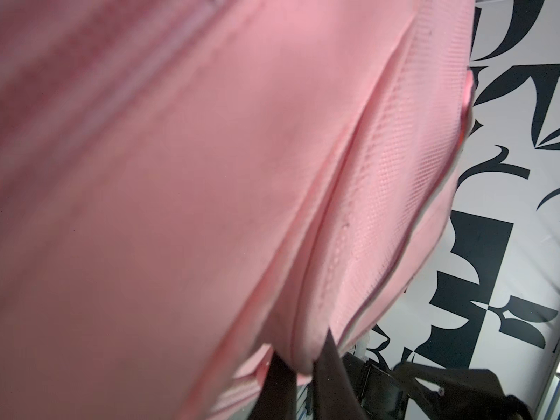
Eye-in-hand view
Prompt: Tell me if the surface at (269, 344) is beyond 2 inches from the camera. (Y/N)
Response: Y

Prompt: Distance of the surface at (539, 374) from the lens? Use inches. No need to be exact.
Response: About 21 inches from the camera.

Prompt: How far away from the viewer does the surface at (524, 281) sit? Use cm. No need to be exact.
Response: Approximately 51 centimetres.

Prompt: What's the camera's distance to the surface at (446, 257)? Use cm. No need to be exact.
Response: It's roughly 60 centimetres from the lens.

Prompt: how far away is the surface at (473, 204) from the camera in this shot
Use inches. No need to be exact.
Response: The camera is 22 inches from the surface at (473, 204).

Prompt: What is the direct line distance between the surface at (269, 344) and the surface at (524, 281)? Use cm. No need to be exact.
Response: ~74 centimetres

